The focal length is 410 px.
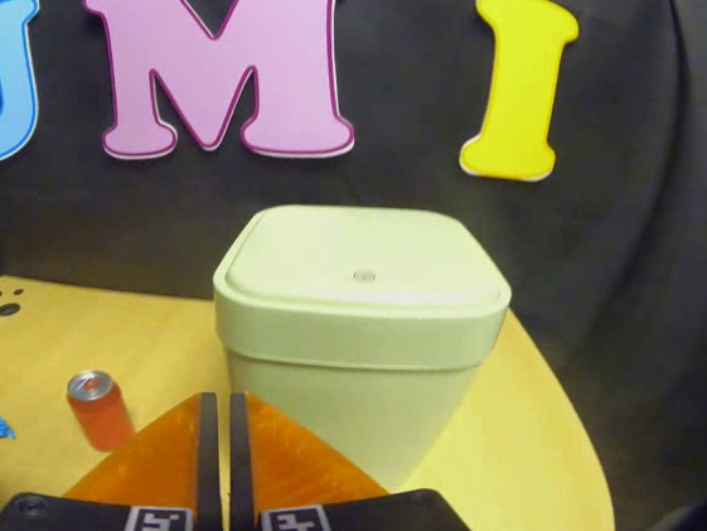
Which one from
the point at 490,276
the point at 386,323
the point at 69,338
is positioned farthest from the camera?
the point at 69,338

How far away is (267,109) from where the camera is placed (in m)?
0.471

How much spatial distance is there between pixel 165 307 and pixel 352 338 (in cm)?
56.2

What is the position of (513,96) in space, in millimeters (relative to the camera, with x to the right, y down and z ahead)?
(235, -238, 475)

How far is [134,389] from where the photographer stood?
0.489 meters

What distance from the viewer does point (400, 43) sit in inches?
16.95

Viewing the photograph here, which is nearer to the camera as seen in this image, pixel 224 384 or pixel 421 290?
pixel 421 290

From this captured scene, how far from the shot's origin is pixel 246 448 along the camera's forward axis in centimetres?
10.9

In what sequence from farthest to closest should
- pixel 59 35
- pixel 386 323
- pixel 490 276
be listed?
pixel 59 35
pixel 490 276
pixel 386 323

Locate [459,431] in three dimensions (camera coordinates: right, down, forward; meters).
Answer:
(0.152, 0.236, 0.470)

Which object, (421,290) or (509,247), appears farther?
(509,247)

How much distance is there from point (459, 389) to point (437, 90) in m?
0.396

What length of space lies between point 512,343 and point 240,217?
49.9cm

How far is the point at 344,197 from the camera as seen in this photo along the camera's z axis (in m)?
0.561

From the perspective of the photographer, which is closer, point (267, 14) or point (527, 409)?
point (267, 14)

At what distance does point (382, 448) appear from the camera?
0.300 meters

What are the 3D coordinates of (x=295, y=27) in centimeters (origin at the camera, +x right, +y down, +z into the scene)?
(-4.7, -32.0, 40.8)

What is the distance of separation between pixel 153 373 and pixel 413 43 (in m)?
0.622

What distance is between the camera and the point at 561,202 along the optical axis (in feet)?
1.896

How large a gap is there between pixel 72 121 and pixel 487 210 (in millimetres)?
633

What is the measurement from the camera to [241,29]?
0.403 meters

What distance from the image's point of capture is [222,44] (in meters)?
0.412

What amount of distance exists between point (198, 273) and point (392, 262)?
0.456 meters
